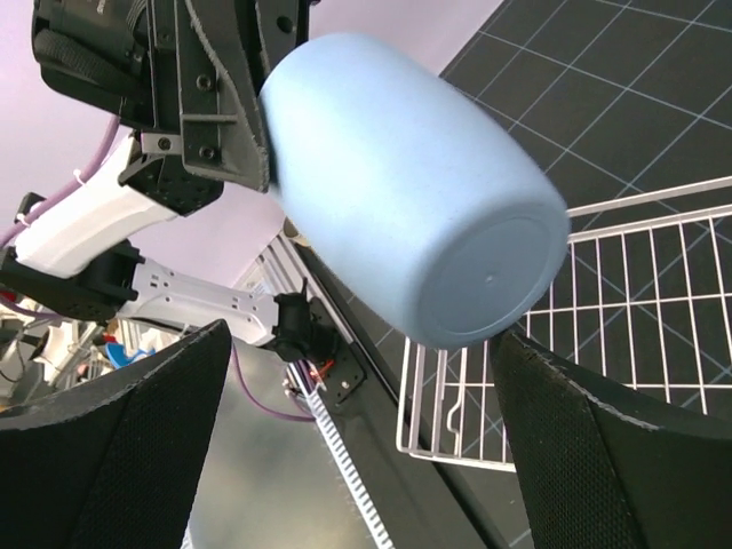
Where along the depth axis is the point at (611,452), counting from the camera, in mm?
Answer: 75 mm.
Where along the depth axis is the point at (482,303), counting from the camera, in mm?
Answer: 120 mm.
Where along the depth axis is the point at (420,178), counting from the camera, in mm?
Answer: 106 mm.
Where along the depth axis is the point at (172,26), counting from the camera, in mm?
Answer: 194 mm.
Where along the depth axis is the point at (211,400), counting from the camera, in mm?
Answer: 128 mm.
Where along the depth axis is the point at (240,144), counting from the camera, in mm?
Answer: 167 mm.
What's the camera's distance to the point at (634,472), in mm?
Answer: 69 mm.
